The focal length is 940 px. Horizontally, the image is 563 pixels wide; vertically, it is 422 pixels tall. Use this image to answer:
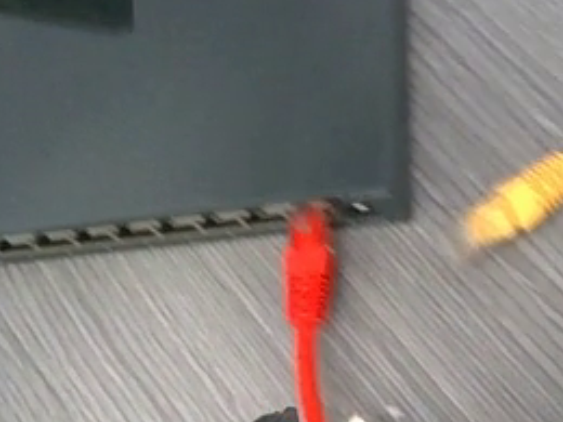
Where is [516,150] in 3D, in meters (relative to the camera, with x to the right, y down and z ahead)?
(0.072, -0.018, 0.283)

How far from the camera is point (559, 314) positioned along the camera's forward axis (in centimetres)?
25.8

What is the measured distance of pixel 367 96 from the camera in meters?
0.281

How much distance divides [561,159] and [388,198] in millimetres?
51

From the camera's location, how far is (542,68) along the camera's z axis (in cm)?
29.1

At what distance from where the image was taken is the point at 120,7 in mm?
248

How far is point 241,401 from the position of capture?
0.283 metres

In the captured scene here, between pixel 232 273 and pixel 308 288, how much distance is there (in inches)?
1.36

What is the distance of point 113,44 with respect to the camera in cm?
32.1

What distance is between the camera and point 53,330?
12.50 inches

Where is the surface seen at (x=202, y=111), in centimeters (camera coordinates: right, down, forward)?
(-2.3, -2.9, 29.8)

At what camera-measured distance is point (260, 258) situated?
0.985ft

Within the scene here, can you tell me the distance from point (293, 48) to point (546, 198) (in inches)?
3.53

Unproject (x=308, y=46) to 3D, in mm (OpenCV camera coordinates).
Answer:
(9, -49, 294)

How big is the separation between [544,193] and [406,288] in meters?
0.050

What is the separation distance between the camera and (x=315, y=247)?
278 millimetres
